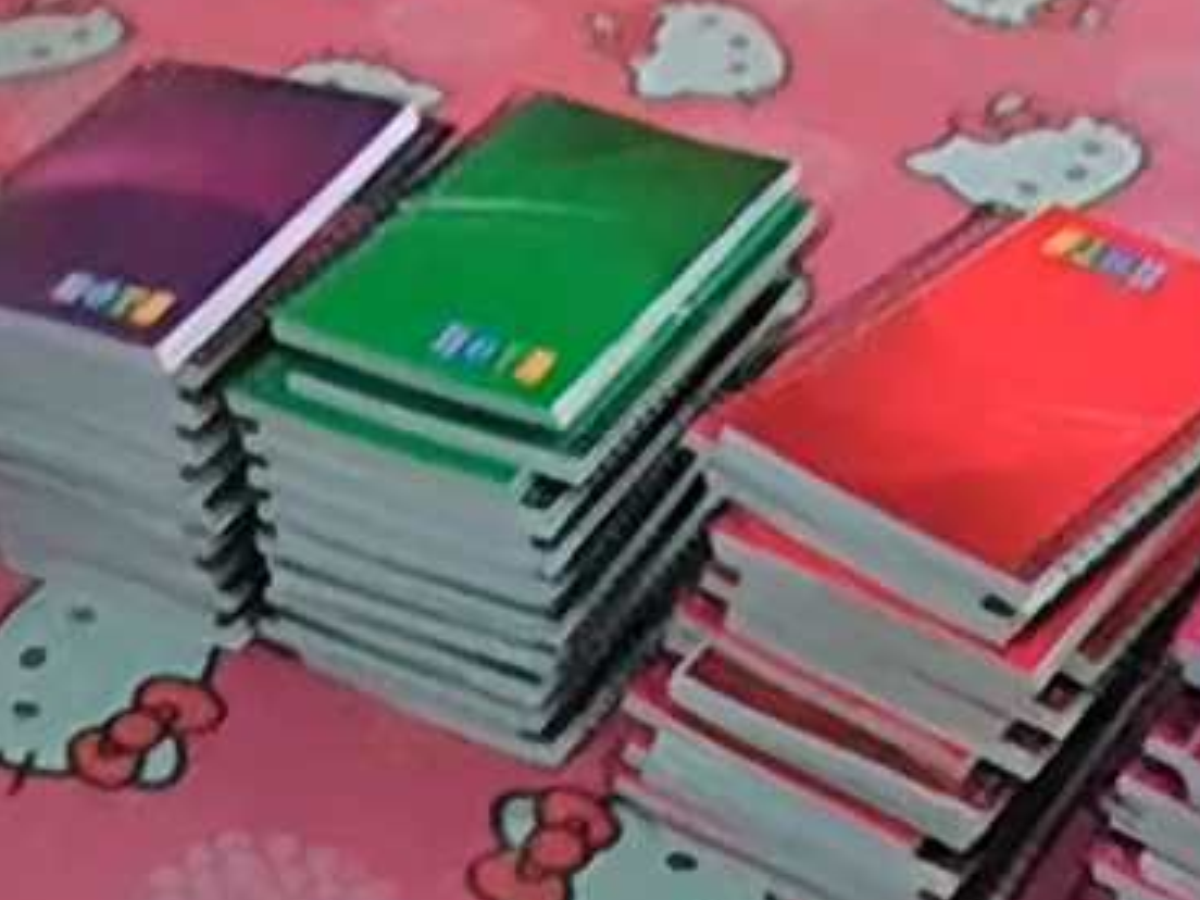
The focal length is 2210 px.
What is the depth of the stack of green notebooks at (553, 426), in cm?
58.2
